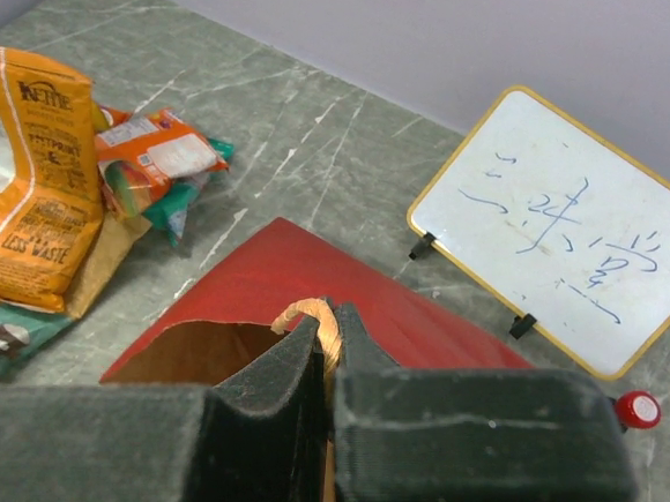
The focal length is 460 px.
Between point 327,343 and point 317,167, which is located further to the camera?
point 317,167

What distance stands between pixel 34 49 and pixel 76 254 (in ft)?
1.32

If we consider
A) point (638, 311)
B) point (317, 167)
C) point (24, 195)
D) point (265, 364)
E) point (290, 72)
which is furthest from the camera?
point (290, 72)

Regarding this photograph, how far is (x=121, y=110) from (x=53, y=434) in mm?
707

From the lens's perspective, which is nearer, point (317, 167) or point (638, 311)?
point (638, 311)

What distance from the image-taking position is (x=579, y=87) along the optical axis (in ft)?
1.74

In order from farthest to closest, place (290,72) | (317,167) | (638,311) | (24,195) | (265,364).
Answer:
1. (290,72)
2. (317,167)
3. (24,195)
4. (638,311)
5. (265,364)

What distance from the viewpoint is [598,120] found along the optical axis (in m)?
0.55

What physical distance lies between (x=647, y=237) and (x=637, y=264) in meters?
0.03

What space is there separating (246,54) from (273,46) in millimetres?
46

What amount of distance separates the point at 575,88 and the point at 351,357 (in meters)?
0.57

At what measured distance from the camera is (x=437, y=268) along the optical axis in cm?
55.8

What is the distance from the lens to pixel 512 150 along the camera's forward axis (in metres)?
0.52

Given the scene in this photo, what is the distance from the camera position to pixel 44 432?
3.3 cm

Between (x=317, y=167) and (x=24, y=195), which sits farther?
(x=317, y=167)

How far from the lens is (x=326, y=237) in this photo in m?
0.57

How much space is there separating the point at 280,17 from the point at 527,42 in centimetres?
36.4

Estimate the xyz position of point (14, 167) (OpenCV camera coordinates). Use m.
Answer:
(-0.359, -0.093, 0.519)

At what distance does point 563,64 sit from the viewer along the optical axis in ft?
1.71

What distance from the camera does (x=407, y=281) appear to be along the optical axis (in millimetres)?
547

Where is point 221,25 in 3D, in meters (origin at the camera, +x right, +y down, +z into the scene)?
(-0.185, -0.366, 0.743)

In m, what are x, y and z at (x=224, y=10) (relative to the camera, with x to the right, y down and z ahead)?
(-0.176, -0.385, 0.732)

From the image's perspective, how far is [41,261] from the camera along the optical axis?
1.580ft
